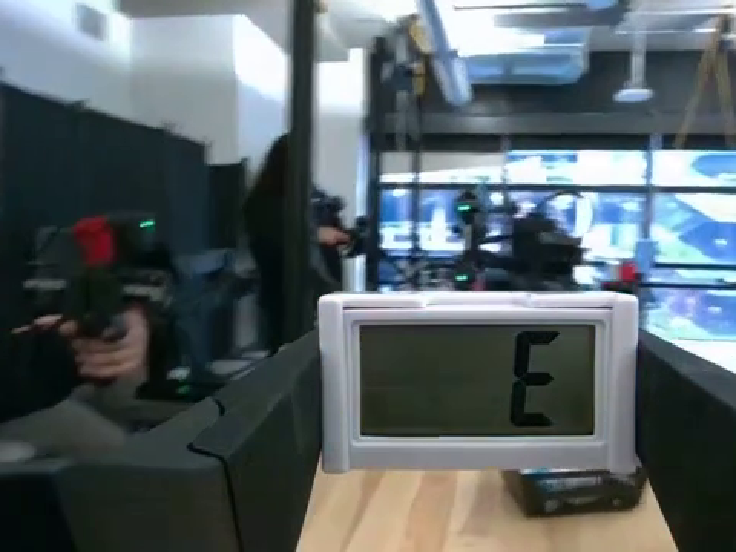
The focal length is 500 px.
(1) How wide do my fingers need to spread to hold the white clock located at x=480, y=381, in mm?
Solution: It measures about 33 millimetres.
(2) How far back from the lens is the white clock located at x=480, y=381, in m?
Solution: It's 0.094 metres away.
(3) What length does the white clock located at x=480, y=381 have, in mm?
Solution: Around 60 millimetres, longest side.
